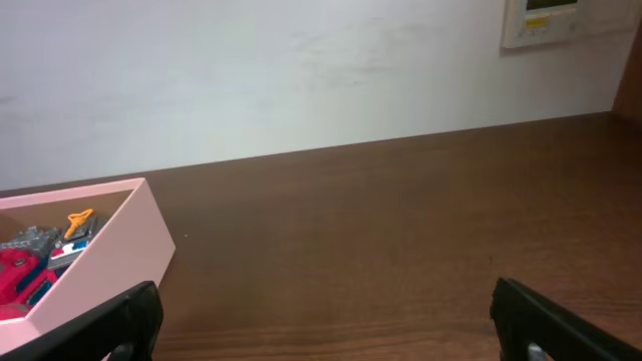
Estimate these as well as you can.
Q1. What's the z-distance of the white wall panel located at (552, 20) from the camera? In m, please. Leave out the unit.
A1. 0.539

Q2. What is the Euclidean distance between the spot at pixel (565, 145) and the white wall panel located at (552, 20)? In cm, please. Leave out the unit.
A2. 21.3

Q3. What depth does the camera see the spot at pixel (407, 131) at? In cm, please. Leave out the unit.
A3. 63.0

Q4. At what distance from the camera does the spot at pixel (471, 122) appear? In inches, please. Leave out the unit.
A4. 24.6

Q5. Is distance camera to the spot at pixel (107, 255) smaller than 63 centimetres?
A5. Yes

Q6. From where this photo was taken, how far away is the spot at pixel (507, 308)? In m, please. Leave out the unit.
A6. 0.085

